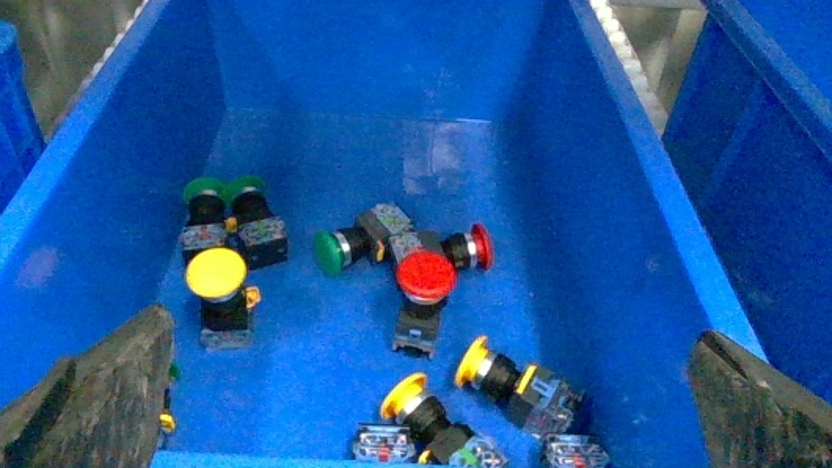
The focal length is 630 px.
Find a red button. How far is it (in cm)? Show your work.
Pixel: (426, 277)
Endpoints: (405, 256), (446, 297)
Apparent size = √((446 - 405)² + (297 - 256)²) = 58 px
True size ≈ 4.2 cm
Depth = focal length · true size / apparent size = 630 · 4.2 / 58 = 45.6 cm
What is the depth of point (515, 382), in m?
0.409
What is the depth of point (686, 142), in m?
0.566
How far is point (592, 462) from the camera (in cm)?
36.7
